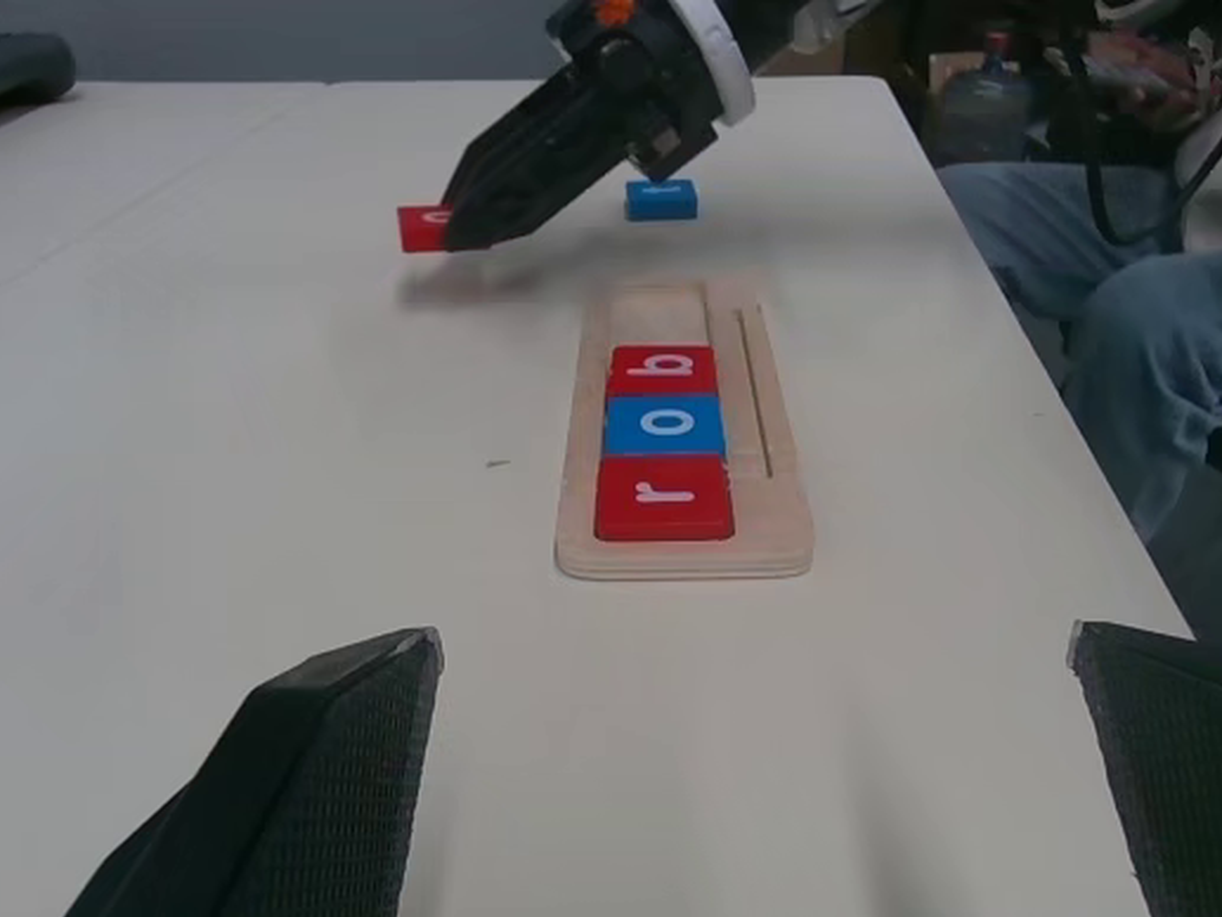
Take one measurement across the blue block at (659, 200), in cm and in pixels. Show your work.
Actual span ≈ 3.2 cm
Opposite edges: (625, 200), (696, 200)
Span in pixels = 696 - 625 = 71 px
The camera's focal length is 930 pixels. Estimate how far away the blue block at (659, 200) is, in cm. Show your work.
Distance from the camera = focal length × actual span / span in pixels = 930 × 3.2 / 71 = 41.9 cm
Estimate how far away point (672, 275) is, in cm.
36.4
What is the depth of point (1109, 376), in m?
0.890
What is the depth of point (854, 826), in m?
0.166
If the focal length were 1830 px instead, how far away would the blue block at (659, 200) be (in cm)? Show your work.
Distance from the camera = focal length × actual span / span in pixels = 1830 × 3.2 / 71 = 82.5 cm
